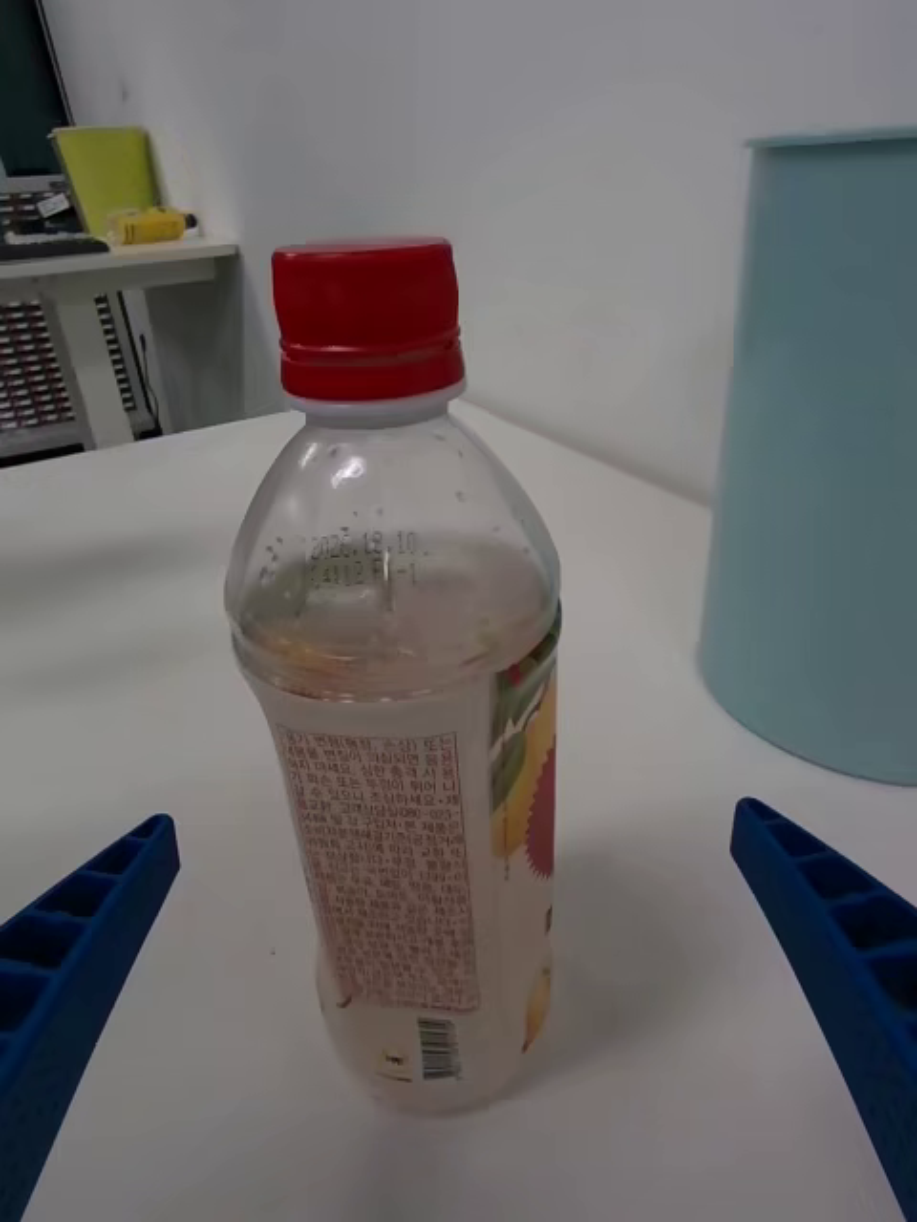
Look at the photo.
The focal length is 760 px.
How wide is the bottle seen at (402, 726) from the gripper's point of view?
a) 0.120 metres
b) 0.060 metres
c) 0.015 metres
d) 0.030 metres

b) 0.060 metres

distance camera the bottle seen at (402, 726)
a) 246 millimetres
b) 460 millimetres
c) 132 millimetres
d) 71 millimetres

c) 132 millimetres

